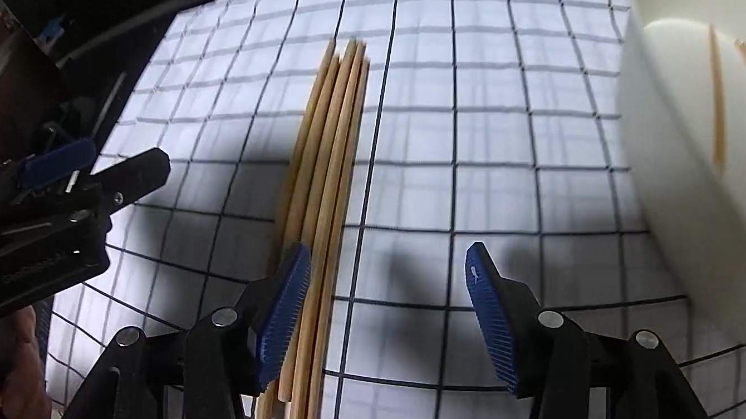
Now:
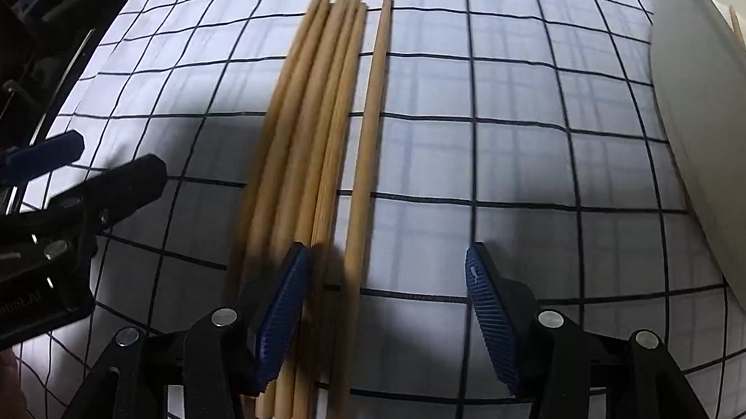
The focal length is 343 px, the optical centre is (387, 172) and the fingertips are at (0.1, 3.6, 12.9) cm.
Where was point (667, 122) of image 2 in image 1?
[629, 152]
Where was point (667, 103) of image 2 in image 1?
[628, 136]
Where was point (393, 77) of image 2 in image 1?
[390, 128]
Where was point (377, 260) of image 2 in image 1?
[375, 278]
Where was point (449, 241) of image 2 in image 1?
[433, 262]
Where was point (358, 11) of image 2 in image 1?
[361, 68]
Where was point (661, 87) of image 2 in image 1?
[625, 120]
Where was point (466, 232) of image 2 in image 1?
[445, 256]
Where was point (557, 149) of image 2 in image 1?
[524, 185]
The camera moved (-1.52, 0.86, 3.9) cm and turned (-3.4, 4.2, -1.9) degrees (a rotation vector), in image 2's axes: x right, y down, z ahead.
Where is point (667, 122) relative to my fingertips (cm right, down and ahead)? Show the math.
Same point in image 1: (629, 152)
Lens distortion: too large to triangulate
Depth ≈ 12.7 cm
Right of the camera ≈ 13.9 cm
Down from the camera ≈ -2.5 cm
Offset = (right, down, depth) - fingertips = (13.9, -2.5, 12.7) - (0.1, 3.6, 12.9) = (13.8, -6.1, -0.2) cm
Between the fingers? no
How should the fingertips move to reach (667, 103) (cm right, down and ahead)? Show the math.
Same point in image 1: (628, 136)
Lens distortion: too large to triangulate
Depth ≈ 12.5 cm
Right of the camera ≈ 13.9 cm
Down from the camera ≈ -3.4 cm
Offset = (right, down, depth) - fingertips = (13.9, -3.4, 12.5) - (0.1, 3.6, 12.9) = (13.8, -7.0, -0.4) cm
Between the fingers? no
